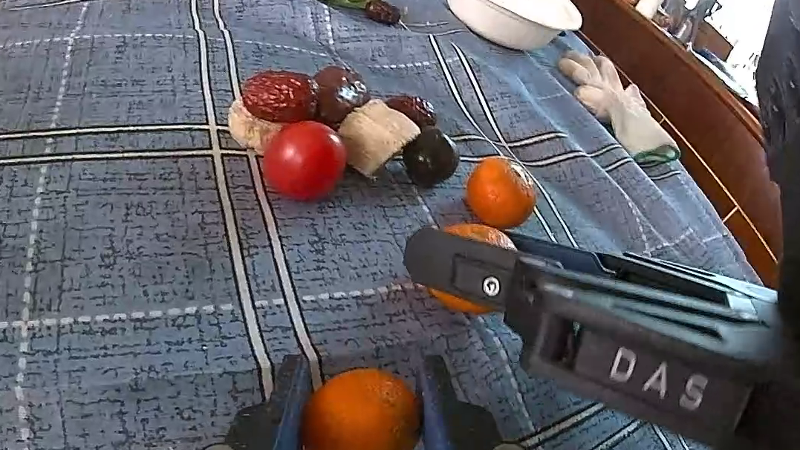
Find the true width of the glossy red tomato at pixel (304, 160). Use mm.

around 30 mm

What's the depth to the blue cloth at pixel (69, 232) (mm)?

around 128 mm

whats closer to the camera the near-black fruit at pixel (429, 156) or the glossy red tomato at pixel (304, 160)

the glossy red tomato

